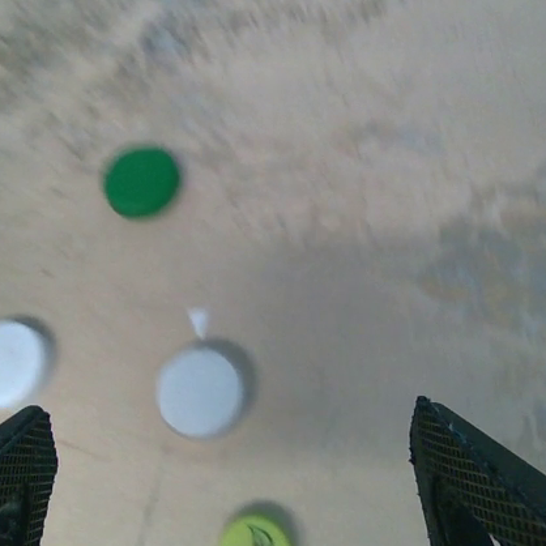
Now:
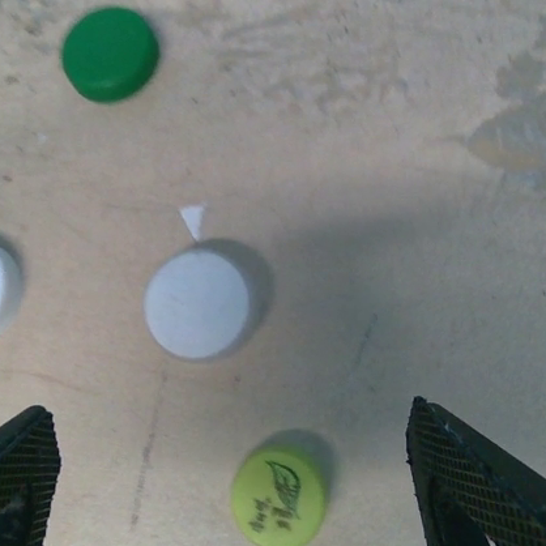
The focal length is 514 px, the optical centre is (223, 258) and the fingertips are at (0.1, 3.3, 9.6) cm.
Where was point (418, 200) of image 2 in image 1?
[376, 321]
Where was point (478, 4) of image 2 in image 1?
[427, 172]
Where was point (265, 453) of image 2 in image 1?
[246, 519]
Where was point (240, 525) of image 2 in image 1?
out of view
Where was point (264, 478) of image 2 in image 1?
[244, 539]
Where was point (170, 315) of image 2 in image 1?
[176, 398]
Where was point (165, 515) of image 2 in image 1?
out of view
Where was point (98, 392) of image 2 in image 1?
[111, 460]
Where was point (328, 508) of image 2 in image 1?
out of view
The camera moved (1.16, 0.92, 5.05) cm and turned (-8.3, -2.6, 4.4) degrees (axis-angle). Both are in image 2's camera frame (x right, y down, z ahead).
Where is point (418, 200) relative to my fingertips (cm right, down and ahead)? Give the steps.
Same point in image 1: (376, 321)
Lens distortion: small
Corrected for the turn = (376, 321) rotated by (8.3, 2.6, -4.4) degrees = (402, 234)
Parallax in y = 234 - 200 = 34 px
Pixels from centre = 234 - 258 = -24 px
Depth = (focal length · move down - pixels from centre · move ahead) / parallax = (514 · 0.92 - (-24) · 5.05) / 34 = (472.88 - (-121.2)) / 34 = 594.08 / 34 = 17.5 cm
Right of the camera = (x - centre x) · depth / focal length = (418 - 223) · 17.5 / 514 = 6.6 cm
Down from the camera = (y - centre y) · depth / focal length = (200 - 258) · 17.5 / 514 = -2.0 cm
Offset = (right, down, depth) - fingertips = (6.6, -2.0, 17.5) - (0.1, 3.3, 9.6) = (6.5, -5.3, 7.9) cm
Would closing now pinch that exact spot? no
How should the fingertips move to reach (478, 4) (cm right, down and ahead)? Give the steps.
Same point in image 1: (427, 172)
Lens distortion: small
Corrected for the turn = (427, 172) rotated by (8.3, 2.6, -4.4) degrees = (452, 73)
Parallax in y = 73 - 4 = 69 px
Pixels from centre = 73 - 258 = -185 px
Depth = (focal length · move down - pixels from centre · move ahead) / parallax = (514 · 0.92 - (-185) · 5.05) / 69 = (472.88 - (-934.25)) / 69 = 1407.13 / 69 = 20.4 cm
Right of the camera ≈ 10.3 cm
Down from the camera ≈ -10.2 cm
Offset = (right, down, depth) - fingertips = (10.3, -10.2, 20.4) - (0.1, 3.3, 9.6) = (10.2, -13.5, 10.8) cm
Would closing now pinch that exact spot? no
